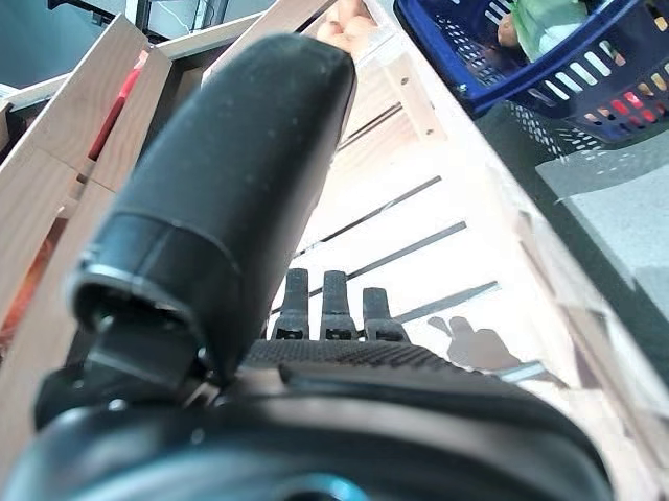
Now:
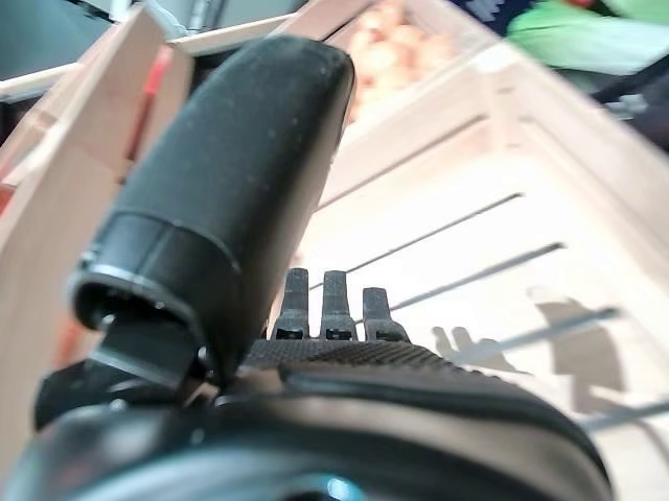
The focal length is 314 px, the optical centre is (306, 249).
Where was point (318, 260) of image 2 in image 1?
hidden
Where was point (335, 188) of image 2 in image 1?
hidden
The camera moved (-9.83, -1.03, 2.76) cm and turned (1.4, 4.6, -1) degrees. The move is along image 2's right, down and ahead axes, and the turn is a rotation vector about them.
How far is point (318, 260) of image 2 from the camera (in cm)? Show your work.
Same point in image 1: hidden, so can't triangulate
Depth by eye: about 39.1 cm
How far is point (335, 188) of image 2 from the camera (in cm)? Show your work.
Same point in image 1: hidden, so can't triangulate
Depth by eye: about 36.3 cm
